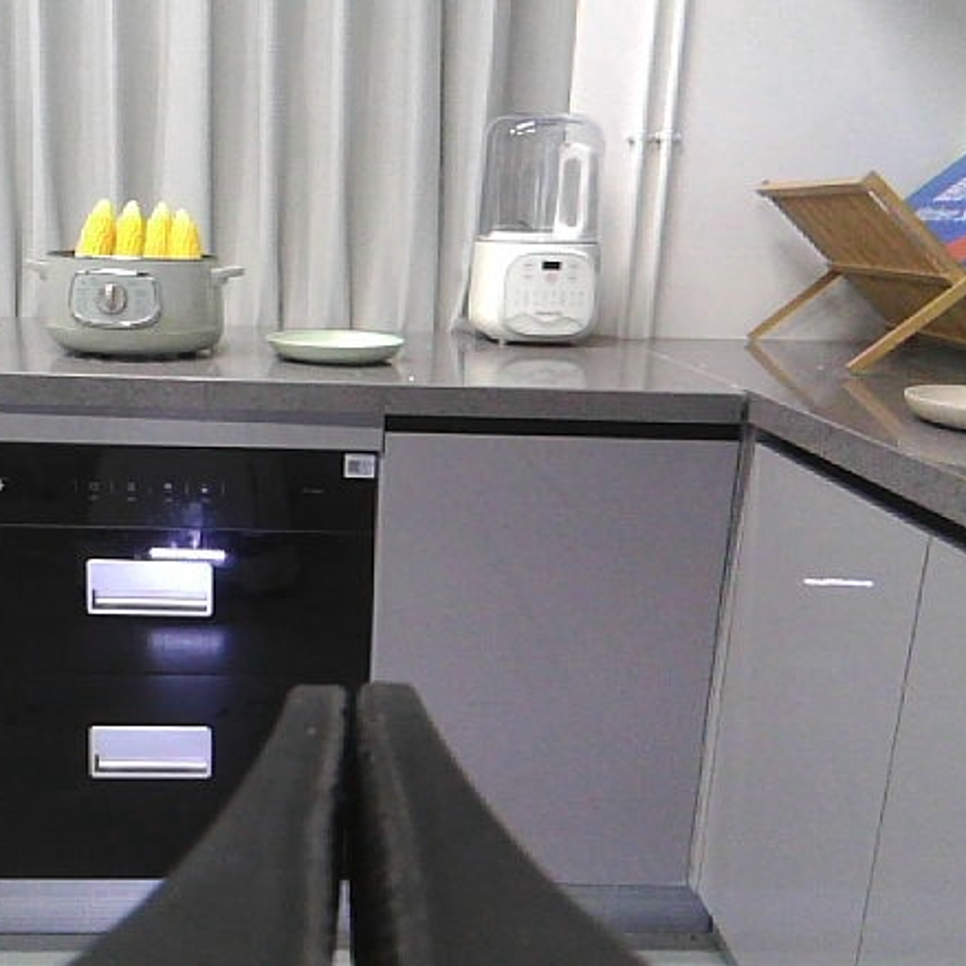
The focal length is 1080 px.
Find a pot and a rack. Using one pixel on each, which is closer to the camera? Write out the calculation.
Pot: pixel (108, 306), depth ≈ 142.0 cm
Rack: pixel (868, 232), depth ≈ 161.8 cm
Comparison: 142.0 < 161.8
Closer to the camera: pot
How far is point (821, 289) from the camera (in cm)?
192.8
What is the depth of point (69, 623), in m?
1.44
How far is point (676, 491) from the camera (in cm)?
140.6
